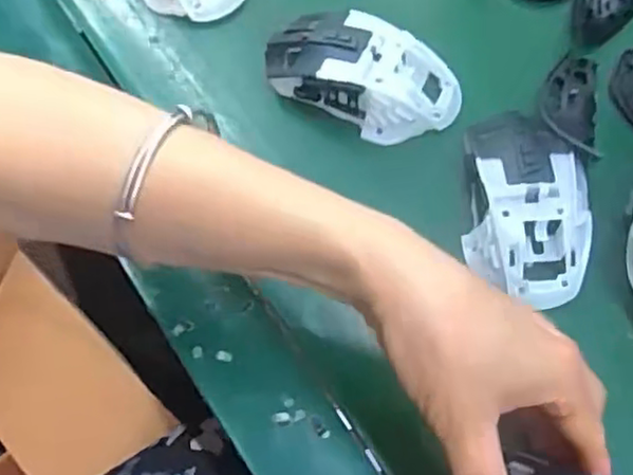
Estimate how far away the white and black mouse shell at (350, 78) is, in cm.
40.9
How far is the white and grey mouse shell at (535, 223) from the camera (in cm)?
37.4
